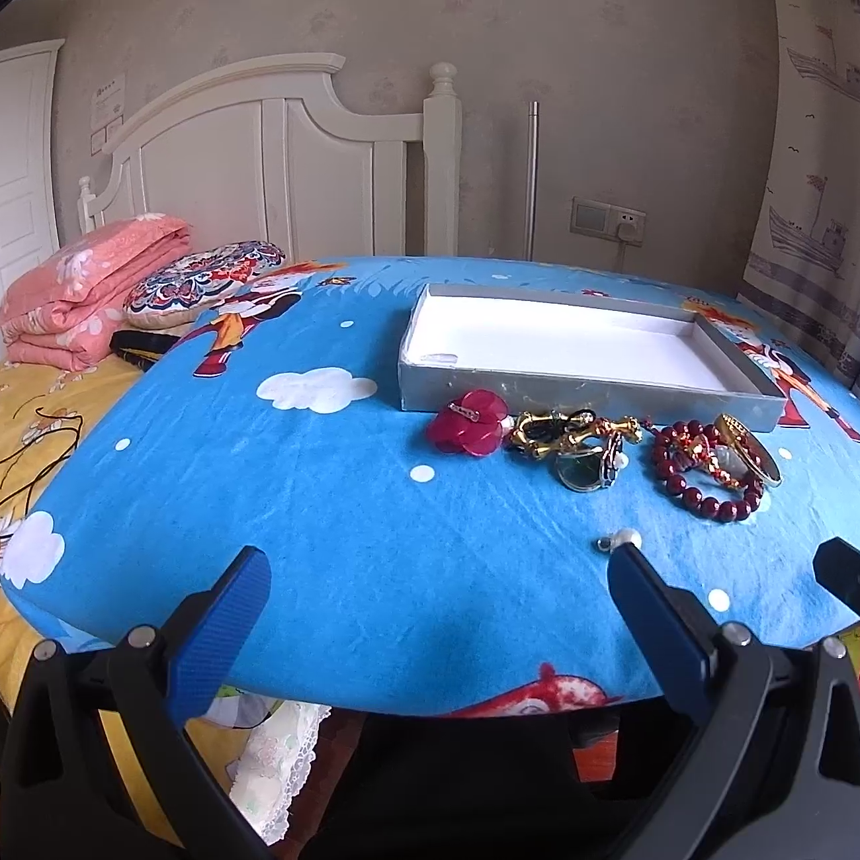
### The red flower brooch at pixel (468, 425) is the destination. Which way should the patterned pillow at pixel (171, 297) be pushed: left or right?
right

### camera-relative depth of the patterned pillow at pixel (171, 297) versus the red flower brooch: closer or farther?
farther

### Does the red flower brooch come in narrower than 0.064m?
yep

